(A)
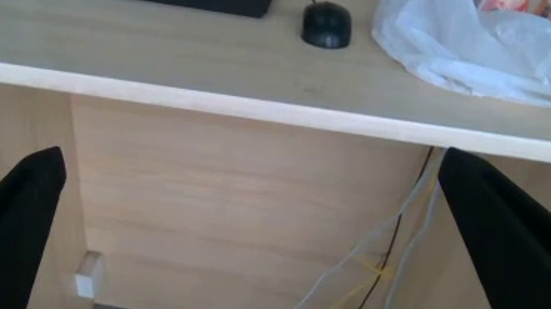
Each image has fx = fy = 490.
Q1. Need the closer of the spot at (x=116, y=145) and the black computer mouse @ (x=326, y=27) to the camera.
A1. The black computer mouse @ (x=326, y=27)

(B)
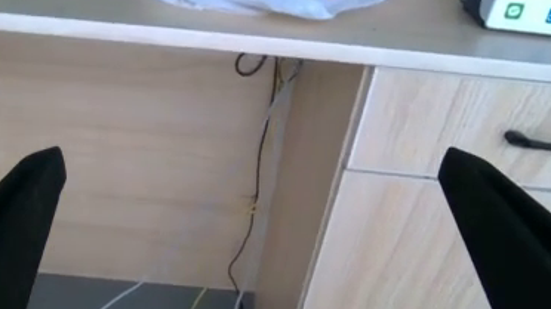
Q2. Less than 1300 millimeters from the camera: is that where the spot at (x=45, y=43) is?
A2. Yes

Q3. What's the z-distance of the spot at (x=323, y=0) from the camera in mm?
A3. ~539 millimeters

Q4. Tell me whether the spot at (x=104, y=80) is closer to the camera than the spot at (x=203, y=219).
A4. Yes

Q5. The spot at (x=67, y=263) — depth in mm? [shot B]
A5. ~1359 millimeters

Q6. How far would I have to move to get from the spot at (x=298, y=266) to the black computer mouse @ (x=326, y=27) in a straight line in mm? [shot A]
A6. ~783 millimeters

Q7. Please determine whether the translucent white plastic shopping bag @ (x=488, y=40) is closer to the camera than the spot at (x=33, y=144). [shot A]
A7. Yes

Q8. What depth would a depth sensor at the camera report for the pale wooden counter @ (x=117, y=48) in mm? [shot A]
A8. ~452 millimeters

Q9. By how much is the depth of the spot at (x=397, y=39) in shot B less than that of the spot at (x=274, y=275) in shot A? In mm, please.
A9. 663 millimeters

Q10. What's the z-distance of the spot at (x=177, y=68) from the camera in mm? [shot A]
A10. ~433 millimeters

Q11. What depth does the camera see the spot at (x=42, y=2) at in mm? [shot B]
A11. ~518 millimeters

